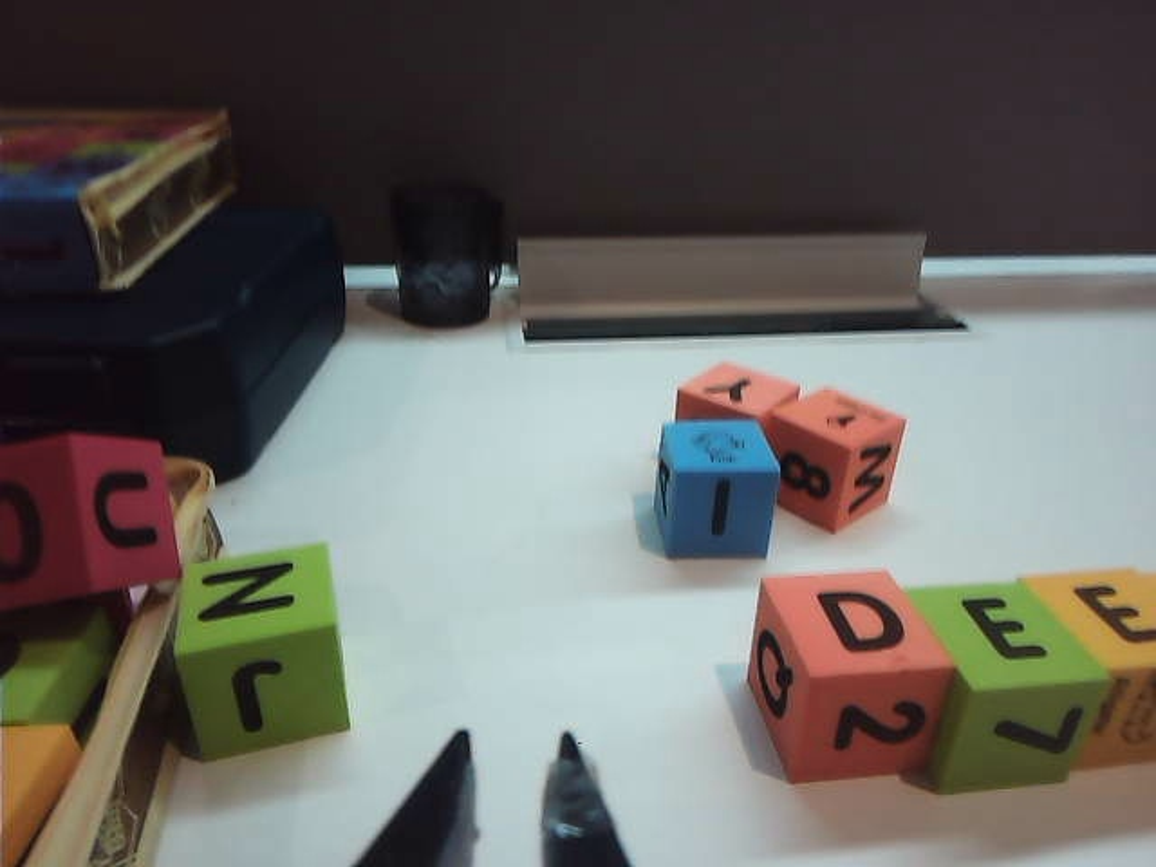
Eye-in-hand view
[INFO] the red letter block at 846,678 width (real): 8 cm.
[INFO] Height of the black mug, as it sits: 10 cm.
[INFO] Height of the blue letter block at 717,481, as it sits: 5 cm.
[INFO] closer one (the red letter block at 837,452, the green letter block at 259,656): The green letter block.
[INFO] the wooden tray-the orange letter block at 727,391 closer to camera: The wooden tray.
